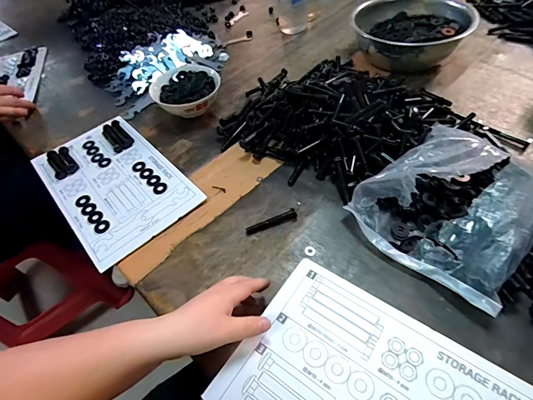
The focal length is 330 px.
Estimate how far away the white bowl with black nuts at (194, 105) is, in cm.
67.7
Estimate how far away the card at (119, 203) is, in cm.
58.4
